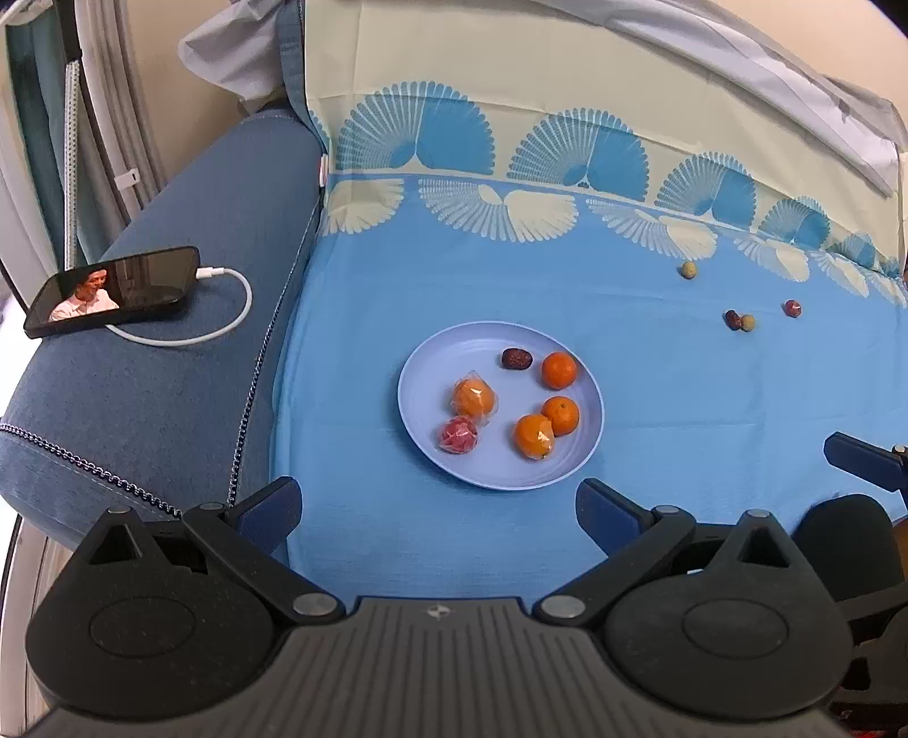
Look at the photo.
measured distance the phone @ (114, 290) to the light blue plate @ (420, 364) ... 12 inches
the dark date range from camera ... 18 inches
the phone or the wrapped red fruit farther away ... the wrapped red fruit
